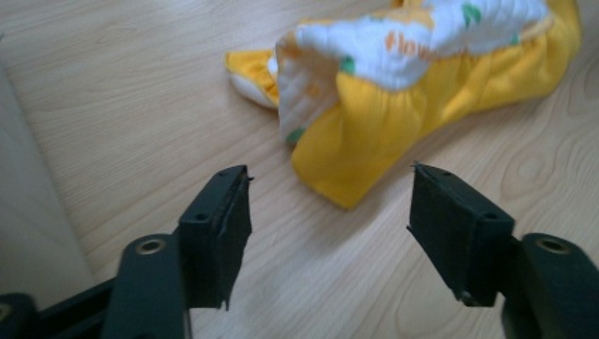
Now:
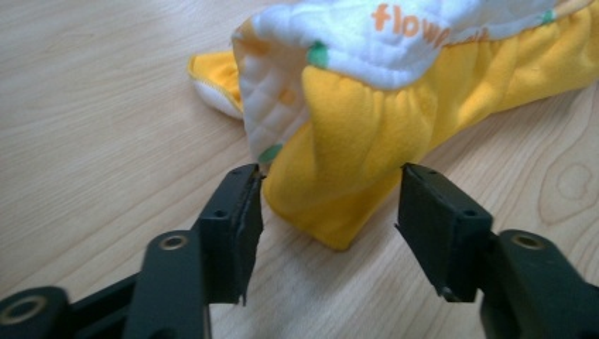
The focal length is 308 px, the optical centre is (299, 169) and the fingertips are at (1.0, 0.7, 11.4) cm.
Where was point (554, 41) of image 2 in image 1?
[519, 58]
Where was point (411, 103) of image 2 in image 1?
[407, 102]
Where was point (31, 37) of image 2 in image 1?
[82, 29]
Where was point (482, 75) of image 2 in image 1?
[463, 83]
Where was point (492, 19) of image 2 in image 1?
[469, 38]
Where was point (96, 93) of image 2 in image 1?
[144, 81]
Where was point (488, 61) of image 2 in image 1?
[468, 72]
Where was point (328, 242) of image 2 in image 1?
[339, 203]
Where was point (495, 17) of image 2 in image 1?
[472, 37]
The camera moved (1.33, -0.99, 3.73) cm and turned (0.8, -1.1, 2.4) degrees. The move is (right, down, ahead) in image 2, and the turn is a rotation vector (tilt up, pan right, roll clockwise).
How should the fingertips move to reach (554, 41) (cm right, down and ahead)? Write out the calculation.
Match in image 1: (519, 58)
Lens distortion: small
Without the rotation = (519, 58) rotated by (-0.8, 1.1, -2.4) degrees = (522, 52)
Shift in x = 522 − 554 = -32 px
Pixels from centre = 522 − 299 = 223 px
Depth = (focal length × move right − pixels from centre × move ahead) ÷ shift = (308 × 1.33 − 223 × 3.73) ÷ (-32) = (409.64 − 831.79) ÷ (-32) = -422.15 ÷ (-32) = 13.2 cm
Right of the camera = (x − centre x) × depth ÷ focal length = (554 − 299) × 13.2 ÷ 308 = 10.9 cm
Down from the camera = (y − centre y) × depth ÷ focal length = (41 − 169) × 13.2 ÷ 308 = -5.5 cm
From the fingertips = (right, down, depth) − fingertips = (10.9, -5.5, 13.2) − (1.0, 0.7, 11.4) = (9.9, -6.2, 1.8) cm
If I closed now, would that point be between the fingertips? no
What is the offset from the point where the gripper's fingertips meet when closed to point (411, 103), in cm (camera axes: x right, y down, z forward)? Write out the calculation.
Match in image 1: (407, 102)
Lens distortion: small
Without the rotation = (407, 102) rotated by (-0.8, 1.1, -2.4) degrees = (411, 101)
Shift in y = 101 − 103 = -2 px, too small to triangulate
Estimated depth ≈ 8.5 cm
Right of the camera = (x − centre x) × depth ÷ focal length = (411 − 299) × 8.5 ÷ 308 = 3.1 cm
Down from the camera = (y − centre y) × depth ÷ focal length = (103 − 169) × 8.5 ÷ 308 = -1.8 cm
From the fingertips = (right, down, depth) − fingertips = (3.1, -1.8, 8.5) − (1.0, 0.7, 11.4) = (2.1, -2.5, -2.9) cm
If I closed now, would that point be between the fingertips? no
